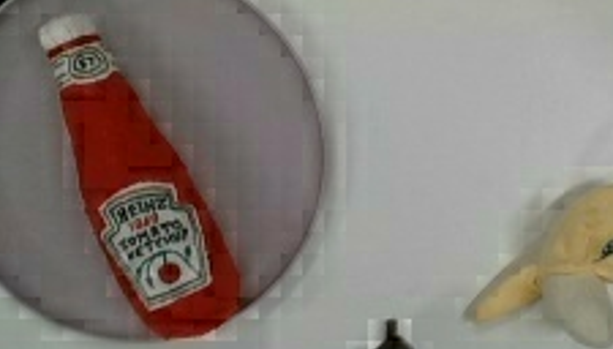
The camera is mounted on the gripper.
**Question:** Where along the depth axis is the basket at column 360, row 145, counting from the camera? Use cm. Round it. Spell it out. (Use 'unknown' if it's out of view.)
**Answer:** unknown

**Question:** From where this photo was taken, how far away is the ketchup bottle at column 132, row 222? Use cm. Round it. Spell it out. (Use 'unknown' if it's out of view.)
**Answer:** Fifty-two centimetres

**Question:** Not the pixel distance, the real one: how far is pixel column 527, row 151 from pixel column 145, row 134? Use cm. Round it. Spell it out.
**Answer:** Twenty-five centimetres

